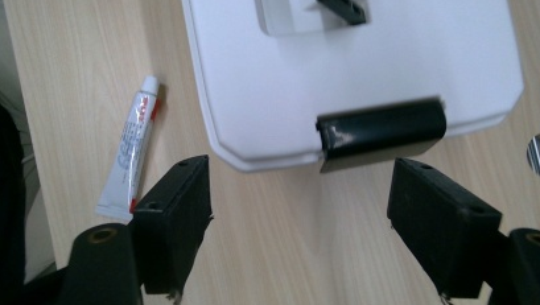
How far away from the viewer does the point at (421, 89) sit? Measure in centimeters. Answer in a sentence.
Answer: The camera's distance to the point at (421, 89) comes out to 15.0cm.
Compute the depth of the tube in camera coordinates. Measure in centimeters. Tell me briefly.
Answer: The tube lies at roughly 26.0cm from the camera.
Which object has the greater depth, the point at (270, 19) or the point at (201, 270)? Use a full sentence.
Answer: Of the two, the point at (270, 19) and the point at (201, 270), the farther is the point at (201, 270).
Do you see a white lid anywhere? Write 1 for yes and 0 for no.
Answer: 1
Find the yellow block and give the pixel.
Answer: I'd need a view that shows the yellow block, and this one doesn't.
